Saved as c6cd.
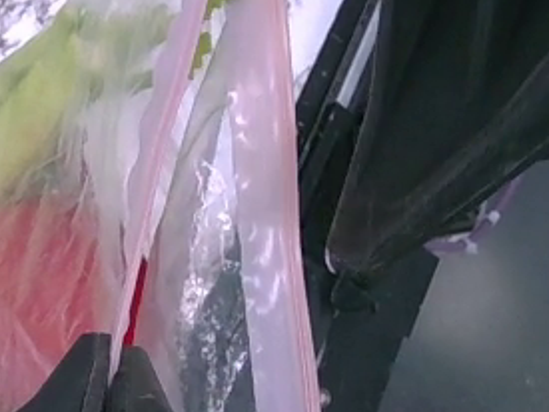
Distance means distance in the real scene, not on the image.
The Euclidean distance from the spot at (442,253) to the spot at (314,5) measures 20 centimeters.
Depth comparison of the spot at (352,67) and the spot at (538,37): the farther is the spot at (352,67).
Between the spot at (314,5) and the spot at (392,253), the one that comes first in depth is the spot at (392,253).
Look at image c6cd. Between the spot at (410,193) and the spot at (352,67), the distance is 47 centimeters.
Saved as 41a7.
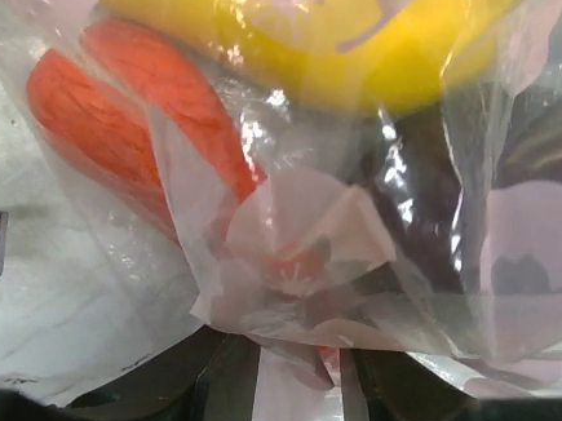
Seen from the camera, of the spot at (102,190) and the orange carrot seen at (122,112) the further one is the spot at (102,190).
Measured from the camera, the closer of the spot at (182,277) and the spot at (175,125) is the spot at (175,125).
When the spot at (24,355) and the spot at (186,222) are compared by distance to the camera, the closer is the spot at (186,222).
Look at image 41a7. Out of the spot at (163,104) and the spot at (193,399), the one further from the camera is the spot at (163,104).
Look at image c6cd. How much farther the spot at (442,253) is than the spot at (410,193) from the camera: 47 centimeters.
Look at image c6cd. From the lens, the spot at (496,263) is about 63 centimeters away.
